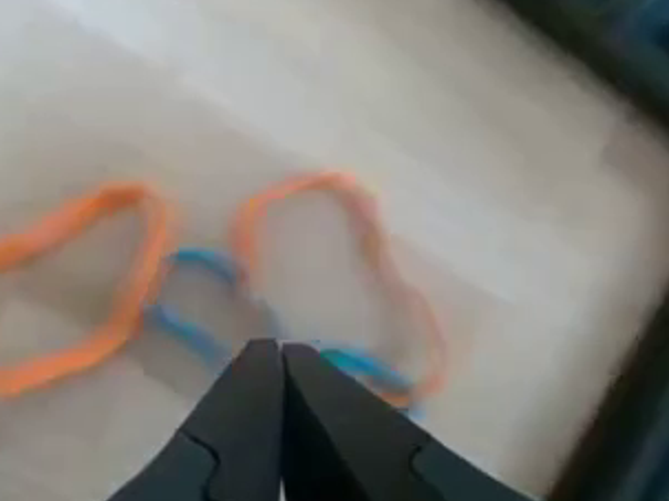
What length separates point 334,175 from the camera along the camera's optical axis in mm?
178

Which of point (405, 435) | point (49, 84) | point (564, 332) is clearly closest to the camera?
point (405, 435)

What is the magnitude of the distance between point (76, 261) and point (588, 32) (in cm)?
13.3

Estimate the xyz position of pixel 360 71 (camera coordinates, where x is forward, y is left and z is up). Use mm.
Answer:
(178, -6, 44)

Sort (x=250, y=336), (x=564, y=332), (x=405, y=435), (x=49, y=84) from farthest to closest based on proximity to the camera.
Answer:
(x=564, y=332), (x=250, y=336), (x=49, y=84), (x=405, y=435)

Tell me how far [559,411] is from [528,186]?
0.063 metres

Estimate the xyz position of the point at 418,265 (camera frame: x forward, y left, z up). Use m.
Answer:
(0.189, -0.020, -0.004)

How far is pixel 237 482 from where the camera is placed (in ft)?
0.209

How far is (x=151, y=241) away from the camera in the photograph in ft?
0.537

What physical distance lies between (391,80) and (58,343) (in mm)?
102

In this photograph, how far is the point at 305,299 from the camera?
0.179m

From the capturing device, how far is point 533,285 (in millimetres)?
202

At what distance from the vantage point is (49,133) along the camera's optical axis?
6.02 inches

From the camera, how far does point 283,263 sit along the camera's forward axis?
0.176 m

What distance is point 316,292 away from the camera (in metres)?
0.180

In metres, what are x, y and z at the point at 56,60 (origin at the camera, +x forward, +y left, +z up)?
(0.152, 0.062, 0.042)

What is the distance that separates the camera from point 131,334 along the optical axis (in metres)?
0.164

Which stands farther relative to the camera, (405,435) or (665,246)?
(665,246)

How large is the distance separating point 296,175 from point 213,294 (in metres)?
0.035

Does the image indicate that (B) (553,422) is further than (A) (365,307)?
Yes

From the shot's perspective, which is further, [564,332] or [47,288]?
[564,332]

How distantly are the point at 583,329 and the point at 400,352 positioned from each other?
54 millimetres
